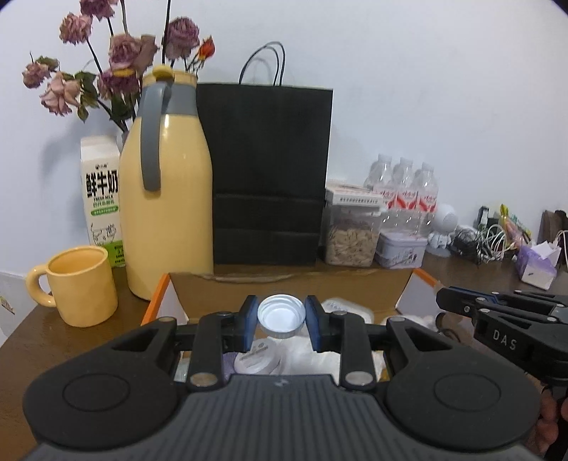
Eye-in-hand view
Q: Which is nearer in depth, the silver screw cap at (281,316) or the spot at pixel (474,285)? Format: JSON
A: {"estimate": "silver screw cap at (281,316)"}
Q: Say which is more distant from the camera: the milk carton at (101,198) or the open cardboard box at (284,284). Format: JSON
A: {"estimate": "milk carton"}
Q: Is the distance from the camera to the spot at pixel (469,155) smaller than the distance from the camera to the spot at pixel (237,16)? Format: JSON
A: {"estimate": false}
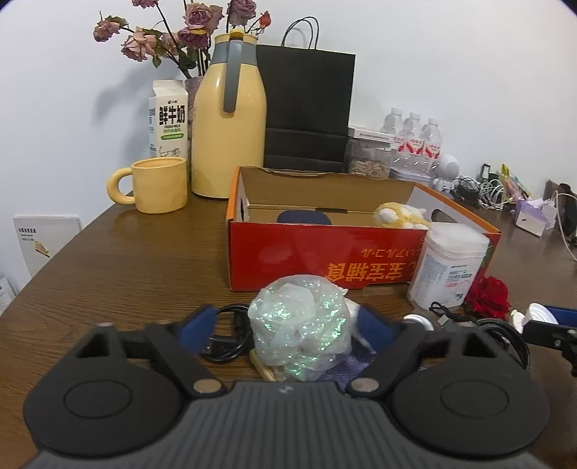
Q: Which is nearer in depth, the crumpled iridescent plastic bag at (301,330) or the open red cardboard box at (307,252)? Format: JSON
A: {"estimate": "crumpled iridescent plastic bag"}
Q: Say which is more distant from the camera: the spot at pixel (299,373) or the plush toy at (400,216). Format: JSON
A: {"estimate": "plush toy at (400,216)"}
Q: Is the distance from the camera to the spot at pixel (163,77) smaller than the distance from the camera to the spot at pixel (385,281)? Format: JSON
A: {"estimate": false}
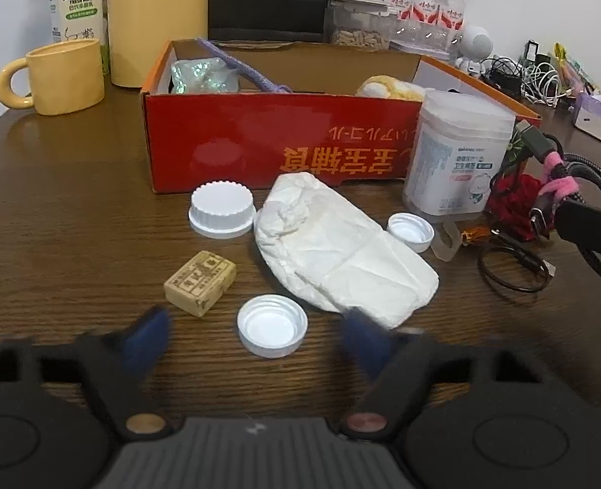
Q: Say which is more distant from the camera: the white bottle cap at (272,325) or the yellow mug at (57,76). Format: JSON
A: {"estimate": "yellow mug"}
